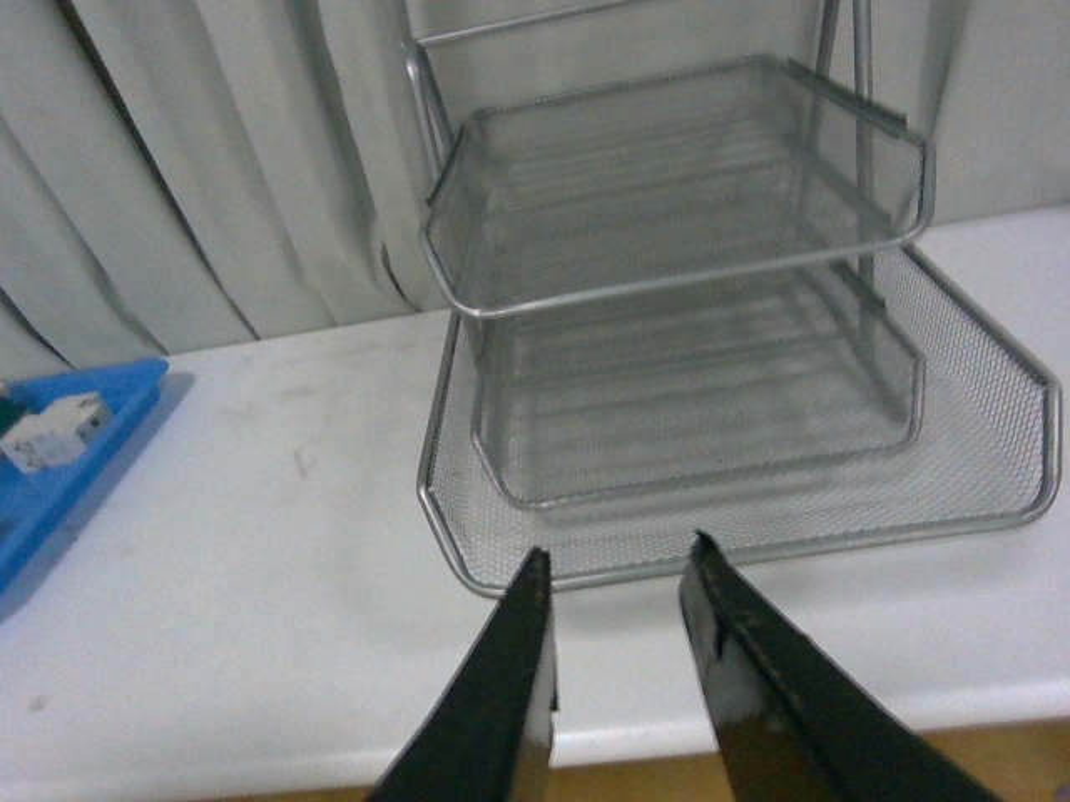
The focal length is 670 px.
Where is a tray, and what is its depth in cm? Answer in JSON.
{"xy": [677, 179], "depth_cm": 61.4}
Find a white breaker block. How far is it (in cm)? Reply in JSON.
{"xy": [50, 438], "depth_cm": 56.5}
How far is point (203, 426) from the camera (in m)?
0.603
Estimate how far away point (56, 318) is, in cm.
69.1
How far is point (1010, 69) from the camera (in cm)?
53.3
